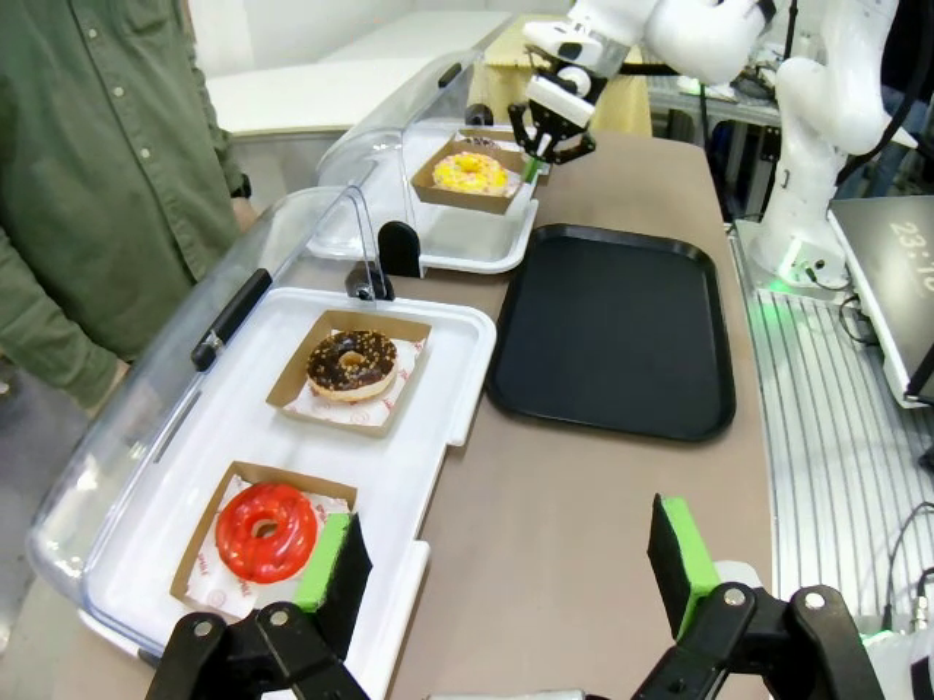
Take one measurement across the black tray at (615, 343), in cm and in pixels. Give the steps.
Real size: about 26.6 cm
Edge pixels: (502, 312), (727, 348)
Size in pixels = sqrt((727 - 502)^2 + (348 - 312)^2) = 228 px
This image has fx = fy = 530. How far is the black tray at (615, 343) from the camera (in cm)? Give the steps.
Depth = focal length * real size / size in pixels = 530 * 26.6 / 228 = 61.8 cm
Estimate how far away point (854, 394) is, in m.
0.67
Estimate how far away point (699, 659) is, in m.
0.08
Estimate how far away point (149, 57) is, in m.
0.43
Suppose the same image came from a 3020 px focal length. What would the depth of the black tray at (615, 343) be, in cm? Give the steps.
Depth = focal length * real size / size in pixels = 3020 * 26.6 / 228 = 352.3 cm
